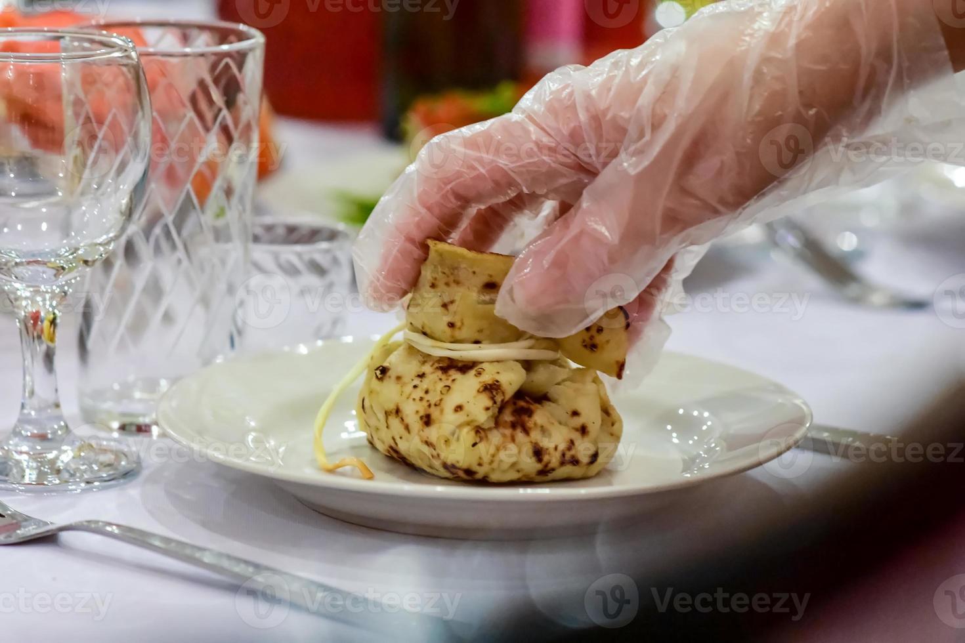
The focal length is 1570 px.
### Measure the crystal drinking glass at (176, 224) for me, longest side. I need it in cm. Format: JSON
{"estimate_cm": 14.0}

### Tell which is farther away: the crystal drinking glass at (176, 224) or the metal fork at (835, 268). Format: JSON
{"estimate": "metal fork"}

